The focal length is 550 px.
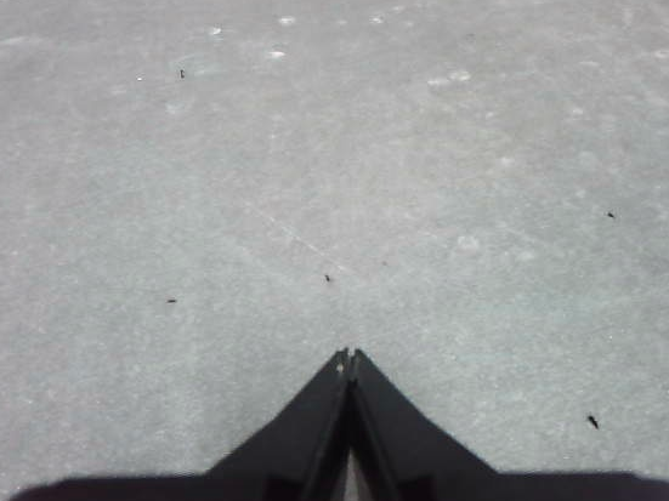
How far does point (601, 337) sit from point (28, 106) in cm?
41.4

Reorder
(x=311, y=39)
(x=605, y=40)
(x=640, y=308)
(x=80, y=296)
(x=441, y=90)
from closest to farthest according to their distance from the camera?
(x=640, y=308) < (x=80, y=296) < (x=441, y=90) < (x=605, y=40) < (x=311, y=39)

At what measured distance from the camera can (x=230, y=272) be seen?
0.881 ft

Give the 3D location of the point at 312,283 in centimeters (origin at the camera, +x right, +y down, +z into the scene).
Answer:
(-1.0, 1.5, 25.8)

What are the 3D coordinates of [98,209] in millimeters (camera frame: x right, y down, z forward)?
(-132, -23, 315)

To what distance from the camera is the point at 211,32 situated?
50.2 centimetres

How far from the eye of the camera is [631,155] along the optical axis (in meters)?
0.31

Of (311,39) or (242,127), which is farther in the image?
(311,39)

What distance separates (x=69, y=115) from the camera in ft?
1.32

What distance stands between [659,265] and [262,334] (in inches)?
7.17

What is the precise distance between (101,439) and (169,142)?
0.21 meters

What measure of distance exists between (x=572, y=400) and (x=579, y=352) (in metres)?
0.02

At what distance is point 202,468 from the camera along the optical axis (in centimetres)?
19.5

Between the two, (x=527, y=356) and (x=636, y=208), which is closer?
(x=527, y=356)

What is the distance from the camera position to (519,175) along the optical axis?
308 millimetres

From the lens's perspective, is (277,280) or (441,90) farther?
(441,90)

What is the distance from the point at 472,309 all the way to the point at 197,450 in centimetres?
12.5

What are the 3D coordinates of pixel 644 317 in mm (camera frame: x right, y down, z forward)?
(129, 28, 228)

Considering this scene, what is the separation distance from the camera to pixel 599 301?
0.24 m

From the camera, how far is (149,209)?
311mm

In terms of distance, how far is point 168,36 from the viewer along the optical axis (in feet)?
1.65

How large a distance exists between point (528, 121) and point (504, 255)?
0.421ft

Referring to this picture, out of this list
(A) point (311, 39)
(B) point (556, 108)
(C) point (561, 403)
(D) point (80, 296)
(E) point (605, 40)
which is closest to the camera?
(C) point (561, 403)
